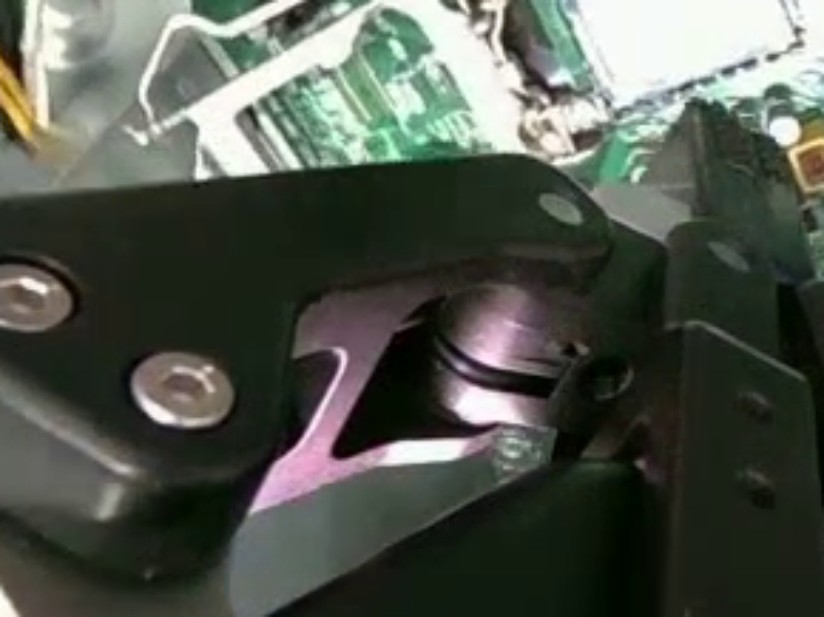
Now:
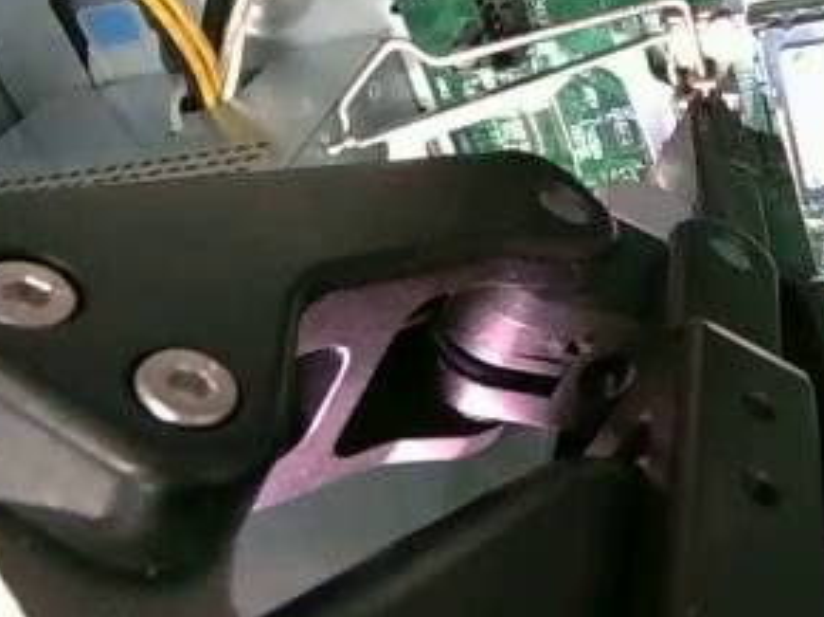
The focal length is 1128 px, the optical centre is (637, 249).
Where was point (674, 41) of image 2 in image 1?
out of view
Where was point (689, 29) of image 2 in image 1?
out of view
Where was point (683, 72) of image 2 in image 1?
[475, 0]
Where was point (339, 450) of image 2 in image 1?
on the gripper
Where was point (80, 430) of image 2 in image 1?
on the gripper
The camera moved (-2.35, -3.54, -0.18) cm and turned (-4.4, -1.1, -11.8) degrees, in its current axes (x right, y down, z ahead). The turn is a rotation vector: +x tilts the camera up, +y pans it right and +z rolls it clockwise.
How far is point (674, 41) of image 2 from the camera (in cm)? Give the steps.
In image 1: out of view, so can't triangulate
Depth by eye ≈ 20.9 cm
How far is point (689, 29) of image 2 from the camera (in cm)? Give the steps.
In image 1: out of view, so can't triangulate
Depth by eye ≈ 20.5 cm
